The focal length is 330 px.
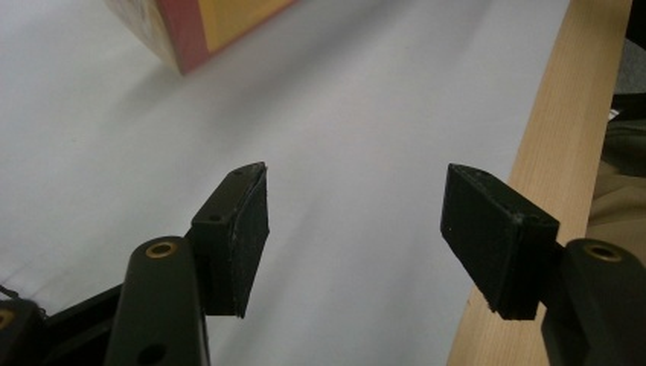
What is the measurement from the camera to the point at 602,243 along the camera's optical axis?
0.231ft

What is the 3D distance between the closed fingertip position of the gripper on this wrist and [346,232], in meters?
0.07

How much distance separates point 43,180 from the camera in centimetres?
15.6

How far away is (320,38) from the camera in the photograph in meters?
0.21

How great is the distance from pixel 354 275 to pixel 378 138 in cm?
8.1

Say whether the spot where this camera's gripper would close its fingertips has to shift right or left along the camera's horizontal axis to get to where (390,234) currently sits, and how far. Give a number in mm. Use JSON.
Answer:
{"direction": "right", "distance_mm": 27}

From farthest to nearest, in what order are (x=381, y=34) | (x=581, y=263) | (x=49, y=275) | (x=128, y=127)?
(x=381, y=34) → (x=128, y=127) → (x=49, y=275) → (x=581, y=263)

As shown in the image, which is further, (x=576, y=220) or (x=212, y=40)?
(x=576, y=220)

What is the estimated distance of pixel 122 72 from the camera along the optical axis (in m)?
0.18

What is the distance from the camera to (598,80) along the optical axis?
0.904 feet

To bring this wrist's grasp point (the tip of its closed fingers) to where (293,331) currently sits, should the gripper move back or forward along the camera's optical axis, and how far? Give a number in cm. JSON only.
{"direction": "forward", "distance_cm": 4.4}

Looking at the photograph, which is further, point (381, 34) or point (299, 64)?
point (381, 34)

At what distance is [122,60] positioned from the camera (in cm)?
18.3

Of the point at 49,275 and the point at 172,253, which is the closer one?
the point at 172,253

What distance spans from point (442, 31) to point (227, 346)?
23.9 centimetres

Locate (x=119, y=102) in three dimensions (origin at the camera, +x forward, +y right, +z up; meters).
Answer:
(0.175, -0.108, 0.043)

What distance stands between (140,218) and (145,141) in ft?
0.14

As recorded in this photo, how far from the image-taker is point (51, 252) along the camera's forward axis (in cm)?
14.8

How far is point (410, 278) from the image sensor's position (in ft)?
0.57

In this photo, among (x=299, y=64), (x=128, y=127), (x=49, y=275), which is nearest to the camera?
(x=49, y=275)

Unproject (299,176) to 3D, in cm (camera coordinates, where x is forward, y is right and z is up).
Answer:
(18.1, -1.3, 0.4)

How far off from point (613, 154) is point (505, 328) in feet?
0.99

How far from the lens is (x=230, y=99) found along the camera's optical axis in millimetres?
187

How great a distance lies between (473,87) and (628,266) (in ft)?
0.60

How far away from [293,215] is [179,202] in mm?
57

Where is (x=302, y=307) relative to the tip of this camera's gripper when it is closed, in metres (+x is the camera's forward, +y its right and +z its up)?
(0.048, -0.020, -0.058)

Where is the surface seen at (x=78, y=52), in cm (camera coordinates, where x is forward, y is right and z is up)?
(17.9, -13.4, 7.1)
